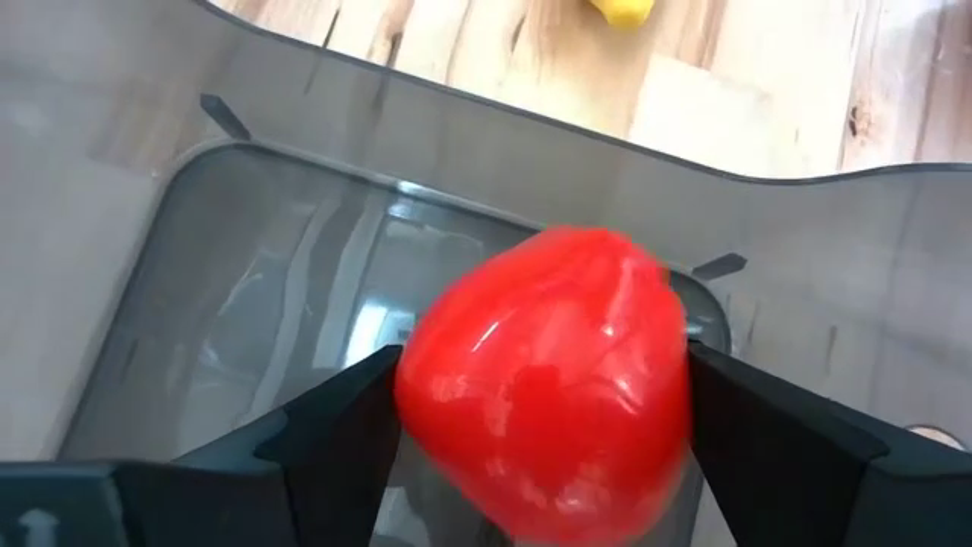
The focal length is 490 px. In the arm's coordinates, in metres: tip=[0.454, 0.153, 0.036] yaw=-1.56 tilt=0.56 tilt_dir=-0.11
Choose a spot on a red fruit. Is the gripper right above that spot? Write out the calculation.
Red fruit: at (541, 380)
Where the gripper would land: (536, 364)
Offset right in the image ≈ -0.005 m
Offset up in the image ≈ -0.003 m
Image right, in the arm's axes = (cos(yaw), sin(yaw)) = (cos(-1.56), sin(-1.56)) = (0.011, -1.000)
Image up, in the arm's axes = (-sin(yaw), cos(yaw)) = (1.000, 0.011)
Move = offset right * image right + offset up * image up = -0.005 * (0.011, -1.000) + (-0.003) * (1.000, 0.011) = (-0.003, 0.005) m
Goal = tip + move = (0.454, 0.153) + (-0.003, 0.005) = (0.451, 0.158) m
Distance to move = sqrt((-0.003)^2 + 0.005^2) = 0.006 m
Lined up (within 0.02 m)? 0.006 < 0.02, so yes
